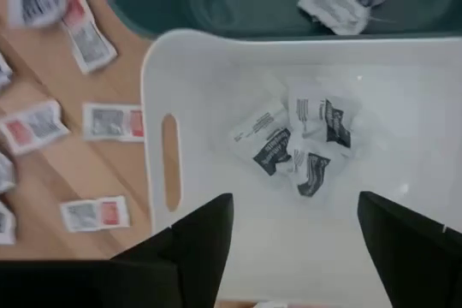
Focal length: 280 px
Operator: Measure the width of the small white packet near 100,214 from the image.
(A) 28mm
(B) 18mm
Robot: (A)
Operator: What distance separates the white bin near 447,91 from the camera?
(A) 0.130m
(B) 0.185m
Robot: (B)
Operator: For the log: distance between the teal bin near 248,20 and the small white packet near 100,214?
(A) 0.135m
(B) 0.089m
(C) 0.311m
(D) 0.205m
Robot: (D)
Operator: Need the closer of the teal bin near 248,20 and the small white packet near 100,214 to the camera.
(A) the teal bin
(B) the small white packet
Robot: (A)
